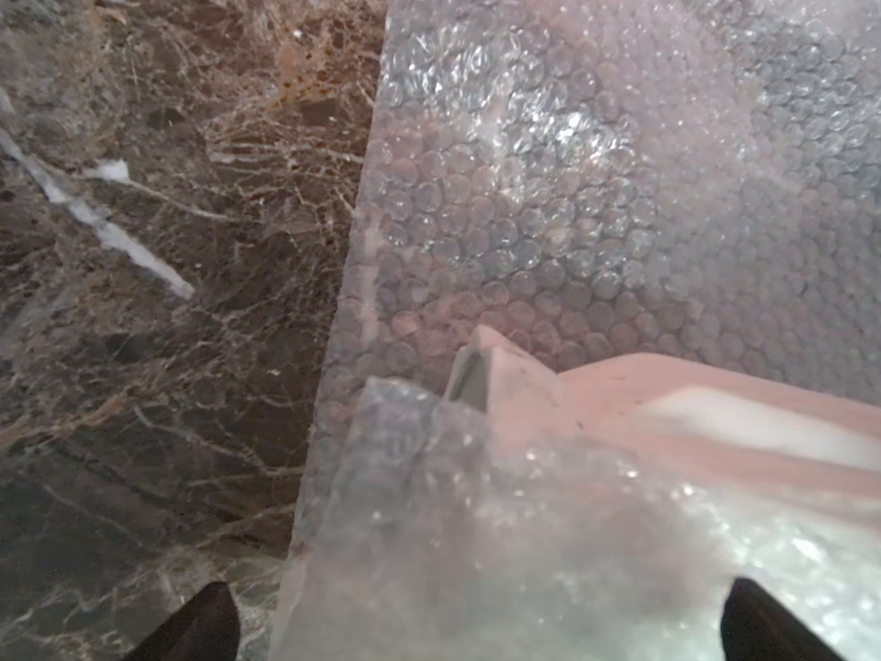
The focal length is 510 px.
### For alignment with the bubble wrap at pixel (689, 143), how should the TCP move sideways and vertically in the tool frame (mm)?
Right 87 mm, up 54 mm

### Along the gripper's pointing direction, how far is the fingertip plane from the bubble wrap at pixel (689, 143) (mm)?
153 mm

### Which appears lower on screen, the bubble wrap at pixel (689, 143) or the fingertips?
The fingertips

